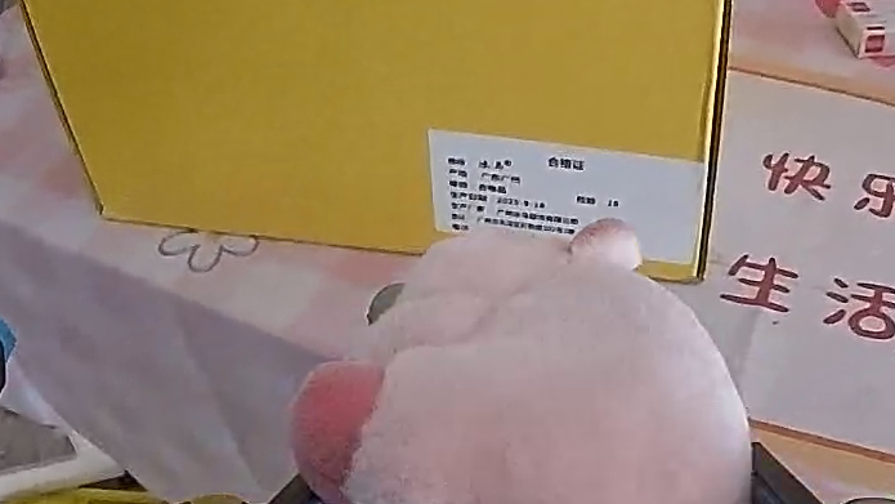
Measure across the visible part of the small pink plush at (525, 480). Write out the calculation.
True size ≈ 5.3 cm
Opposite edges: (318, 496), (748, 464)
Size in the image = √((748 − 318)² + (496 − 464)²) = 431 px
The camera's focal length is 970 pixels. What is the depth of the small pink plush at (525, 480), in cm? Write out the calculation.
Distance = focal length × true size / size in the image = 970 × 5.3 / 431 = 11.9 cm
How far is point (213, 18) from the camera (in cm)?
28.5
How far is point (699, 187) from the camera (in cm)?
29.7
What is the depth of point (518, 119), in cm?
29.2
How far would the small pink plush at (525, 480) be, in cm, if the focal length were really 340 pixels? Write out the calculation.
Distance = focal length × true size / size in the image = 340 × 5.3 / 431 = 4.2 cm
